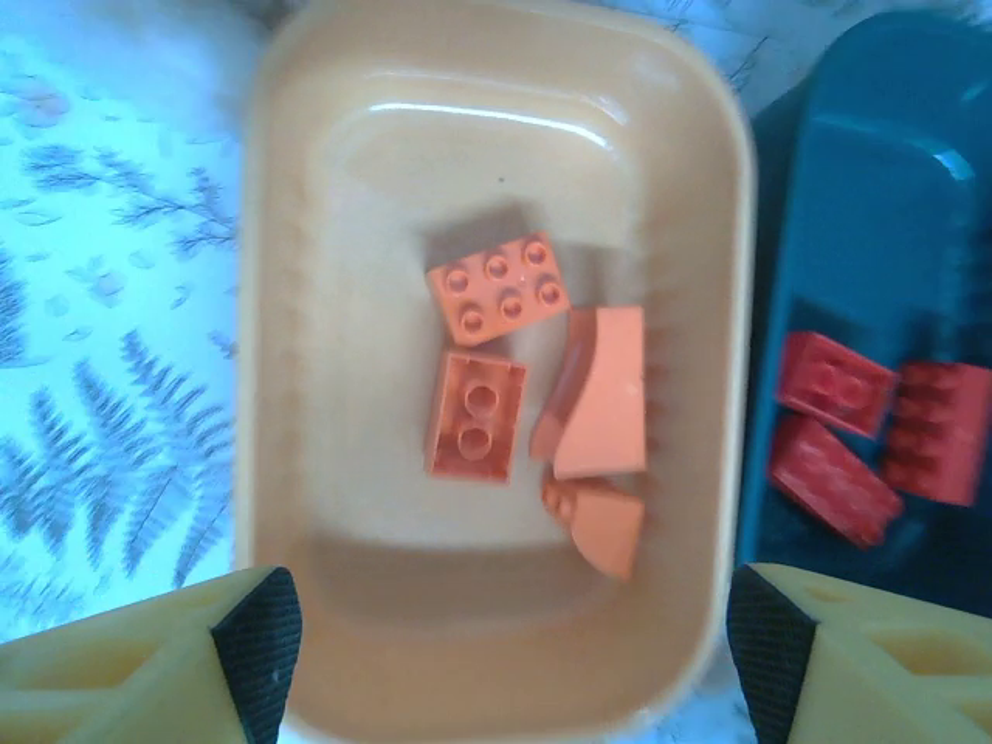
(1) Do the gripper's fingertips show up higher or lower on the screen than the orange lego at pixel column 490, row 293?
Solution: Lower.
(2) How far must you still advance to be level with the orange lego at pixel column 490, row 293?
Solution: 0.149 m.
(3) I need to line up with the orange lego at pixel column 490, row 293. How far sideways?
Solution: 0.006 m left.
